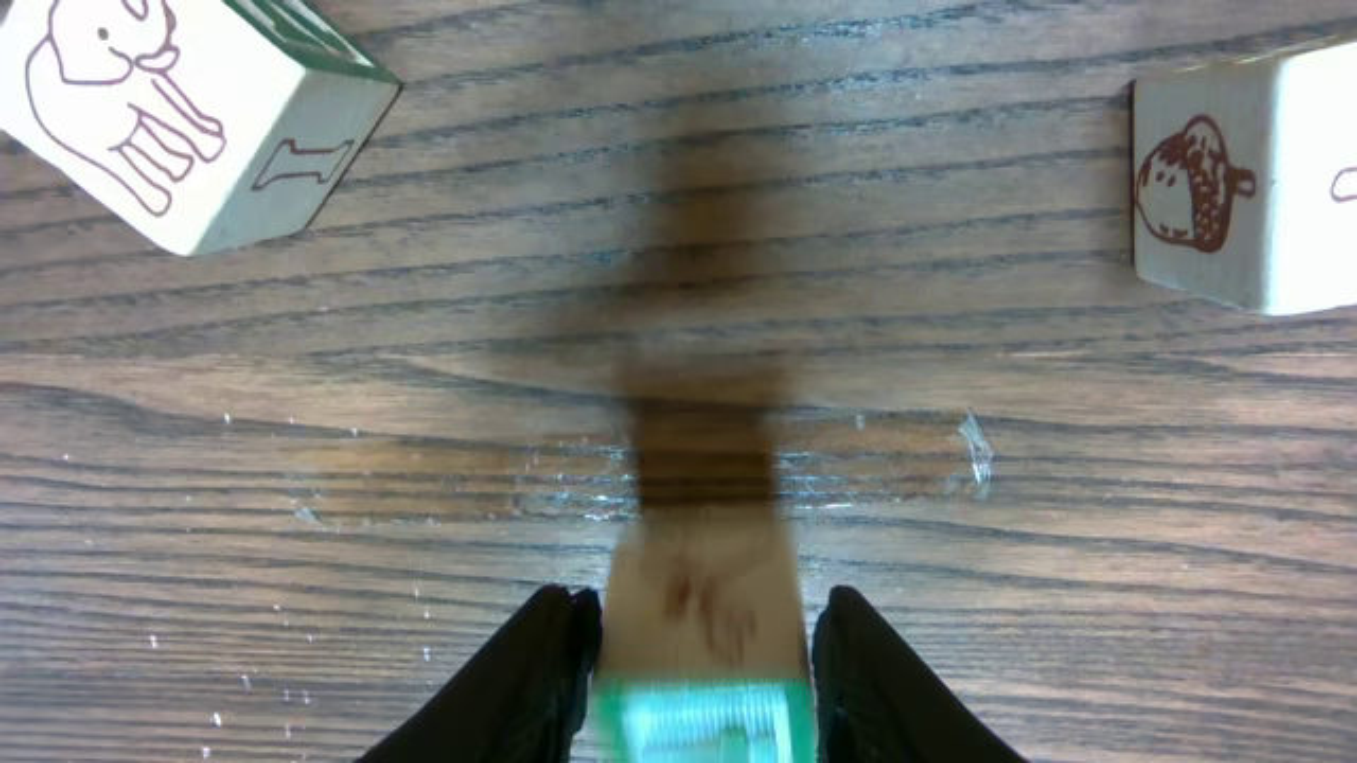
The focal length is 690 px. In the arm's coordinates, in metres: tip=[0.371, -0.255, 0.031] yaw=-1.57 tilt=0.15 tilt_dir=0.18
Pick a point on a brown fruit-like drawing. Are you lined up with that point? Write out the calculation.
Brown fruit-like drawing: at (1243, 181)
Going straight down, the gripper lands at: (680, 513)
Gap right in the image ~ 0.069 m
Gap up in the image ~ 0.060 m
Image right, in the arm's axes = (cos(yaw), sin(yaw)) = (cos(-1.57), sin(-1.57)) = (0.001, -1.000)
Image up, in the arm's axes = (-sin(yaw), cos(yaw)) = (1.000, 0.001)
Move = gap right * image right + gap up * image up = 0.069 * (0.001, -1.000) + 0.060 * (1.000, 0.001) = (0.060, -0.069) m
New position = tip + move = (0.371, -0.255) + (0.060, -0.069) = (0.431, -0.324) m
Distance to move = sqrt(0.060**2 + (-0.069)**2) = 0.091 m
Lined up (within 0.02 m)? 0.091 >= 0.02, so no
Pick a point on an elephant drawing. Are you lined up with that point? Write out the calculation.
Elephant drawing: at (162, 107)
Going straight down, the gripper lands at: (680, 513)
Gap right in the image ~ -0.062 m
Gap up in the image ~ 0.067 m
Image right, in the arm's axes = (cos(yaw), sin(yaw)) = (cos(-1.57), sin(-1.57)) = (0.001, -1.000)
Image up, in the arm's axes = (-sin(yaw), cos(yaw)) = (1.000, 0.001)
Move = gap right * image right + gap up * image up = -0.062 * (0.001, -1.000) + 0.067 * (1.000, 0.001) = (0.067, 0.062) m
New position = tip + move = (0.371, -0.255) + (0.067, 0.062) = (0.438, -0.193) m
Distance to move = sqrt(0.067**2 + 0.062**2) = 0.091 m
Lined up (within 0.02 m)? 0.091 >= 0.02, so no
